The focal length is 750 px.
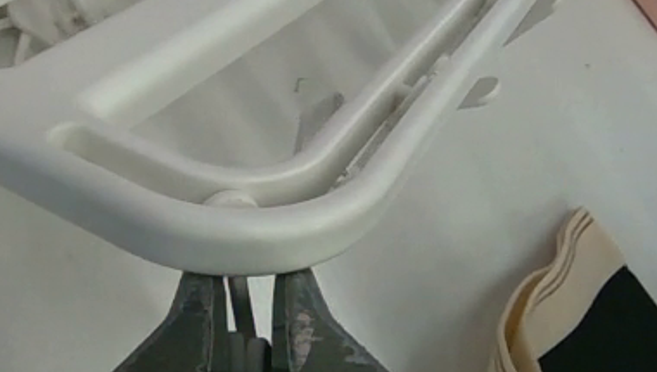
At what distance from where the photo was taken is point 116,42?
0.16 m

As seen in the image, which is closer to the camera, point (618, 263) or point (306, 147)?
point (306, 147)

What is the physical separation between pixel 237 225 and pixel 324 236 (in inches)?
0.60

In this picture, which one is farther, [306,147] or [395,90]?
[395,90]

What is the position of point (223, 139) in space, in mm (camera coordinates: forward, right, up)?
(279, -40, 18)

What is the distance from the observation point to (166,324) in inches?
4.12

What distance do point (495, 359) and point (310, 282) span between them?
197 mm

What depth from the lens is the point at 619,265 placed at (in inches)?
14.64

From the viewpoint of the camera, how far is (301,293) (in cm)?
11.7

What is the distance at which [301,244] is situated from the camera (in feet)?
0.40

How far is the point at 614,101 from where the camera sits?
44.2cm

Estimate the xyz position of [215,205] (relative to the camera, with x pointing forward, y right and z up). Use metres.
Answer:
(0.123, -0.019, -0.003)

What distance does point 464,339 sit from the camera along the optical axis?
1.018ft

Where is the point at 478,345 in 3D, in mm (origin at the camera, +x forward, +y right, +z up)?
(313, 60, -65)

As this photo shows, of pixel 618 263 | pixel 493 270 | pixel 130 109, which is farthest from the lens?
pixel 618 263

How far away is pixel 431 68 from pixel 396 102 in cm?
1.9

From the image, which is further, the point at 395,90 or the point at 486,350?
the point at 486,350

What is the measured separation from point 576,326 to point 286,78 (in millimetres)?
169

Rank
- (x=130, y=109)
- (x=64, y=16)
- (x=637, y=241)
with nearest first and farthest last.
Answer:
1. (x=130, y=109)
2. (x=64, y=16)
3. (x=637, y=241)

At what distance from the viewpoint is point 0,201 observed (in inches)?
8.82

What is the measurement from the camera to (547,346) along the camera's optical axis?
0.33 m

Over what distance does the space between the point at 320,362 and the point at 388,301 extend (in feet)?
0.68
